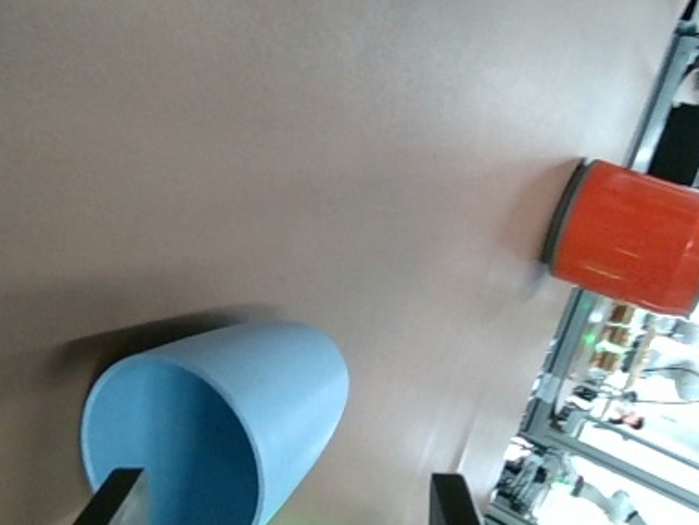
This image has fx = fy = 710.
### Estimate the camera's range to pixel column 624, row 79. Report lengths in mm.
About 1137 millimeters.

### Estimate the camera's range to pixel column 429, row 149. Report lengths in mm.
About 482 millimeters.

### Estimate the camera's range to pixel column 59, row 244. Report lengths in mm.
About 221 millimeters.

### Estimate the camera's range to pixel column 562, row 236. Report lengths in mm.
About 1034 millimeters.

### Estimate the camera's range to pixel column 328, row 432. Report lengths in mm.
About 301 millimeters.

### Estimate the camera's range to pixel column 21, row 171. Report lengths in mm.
About 199 millimeters.

